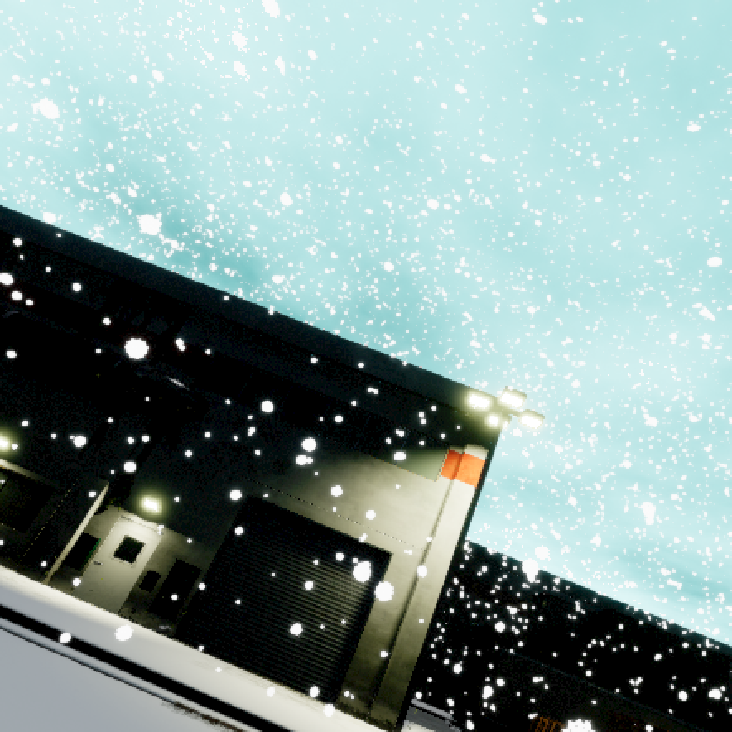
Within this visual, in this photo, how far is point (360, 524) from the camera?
16.8 meters

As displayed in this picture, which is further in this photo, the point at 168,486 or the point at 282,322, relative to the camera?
the point at 282,322

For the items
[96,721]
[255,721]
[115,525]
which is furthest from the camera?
[115,525]

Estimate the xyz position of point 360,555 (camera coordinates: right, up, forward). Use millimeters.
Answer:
(-101, -6176, 16639)

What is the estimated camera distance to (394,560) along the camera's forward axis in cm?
1628

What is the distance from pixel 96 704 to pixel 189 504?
10117 millimetres

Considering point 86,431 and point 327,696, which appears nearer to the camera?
point 327,696

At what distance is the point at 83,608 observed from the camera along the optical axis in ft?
44.3

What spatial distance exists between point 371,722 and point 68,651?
8672 millimetres

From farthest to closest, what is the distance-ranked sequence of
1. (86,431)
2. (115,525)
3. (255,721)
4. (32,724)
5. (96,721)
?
(86,431), (115,525), (255,721), (96,721), (32,724)

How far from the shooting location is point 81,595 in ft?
52.2

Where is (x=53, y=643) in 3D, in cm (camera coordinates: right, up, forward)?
(-532, -487, 942)

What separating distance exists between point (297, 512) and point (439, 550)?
186 inches

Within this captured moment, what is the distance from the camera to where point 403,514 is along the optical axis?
1698 centimetres

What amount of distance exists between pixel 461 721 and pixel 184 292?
25.7 metres

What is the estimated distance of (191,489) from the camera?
17.4 m

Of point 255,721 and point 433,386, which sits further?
point 433,386

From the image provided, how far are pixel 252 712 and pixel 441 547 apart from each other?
27.8 ft

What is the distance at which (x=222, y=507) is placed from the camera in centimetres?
1708

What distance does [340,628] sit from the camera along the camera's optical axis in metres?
15.6

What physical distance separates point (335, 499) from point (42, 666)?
391 inches

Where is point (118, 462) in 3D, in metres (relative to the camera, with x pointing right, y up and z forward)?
(-7.73, -3.22, 17.56)

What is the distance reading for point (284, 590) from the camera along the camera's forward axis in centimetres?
1616
